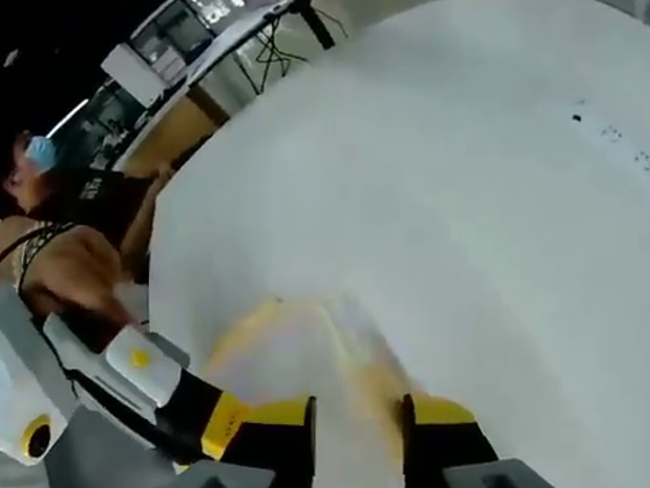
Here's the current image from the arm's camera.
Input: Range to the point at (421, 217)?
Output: about 222mm
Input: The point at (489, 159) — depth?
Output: about 214mm
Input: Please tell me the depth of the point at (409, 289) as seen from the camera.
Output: about 199mm
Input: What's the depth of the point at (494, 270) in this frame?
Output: about 173mm
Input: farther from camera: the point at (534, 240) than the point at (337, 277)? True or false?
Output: false
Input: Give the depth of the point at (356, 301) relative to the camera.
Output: about 216mm
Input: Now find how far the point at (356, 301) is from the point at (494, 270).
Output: about 106mm
